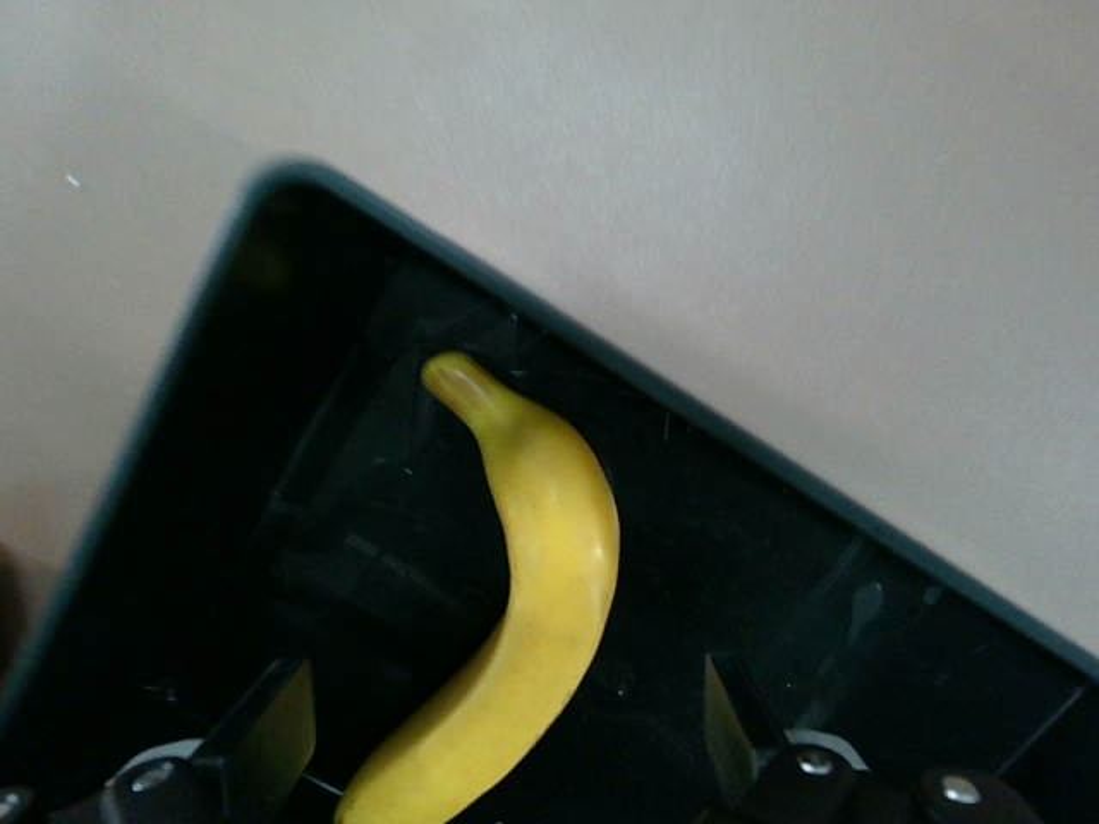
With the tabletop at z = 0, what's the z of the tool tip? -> Around 0.086 m.
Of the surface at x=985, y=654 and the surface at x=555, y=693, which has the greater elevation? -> The surface at x=555, y=693.
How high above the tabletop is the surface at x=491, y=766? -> Around 0.038 m.
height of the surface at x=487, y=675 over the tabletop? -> Around 0.035 m.
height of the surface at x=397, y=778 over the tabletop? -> Around 0.035 m.
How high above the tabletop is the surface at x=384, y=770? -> Around 0.032 m.
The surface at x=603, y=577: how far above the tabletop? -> Around 0.034 m.
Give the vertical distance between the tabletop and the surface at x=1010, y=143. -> Around 0.000 m.
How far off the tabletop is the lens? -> Around 0.229 m.
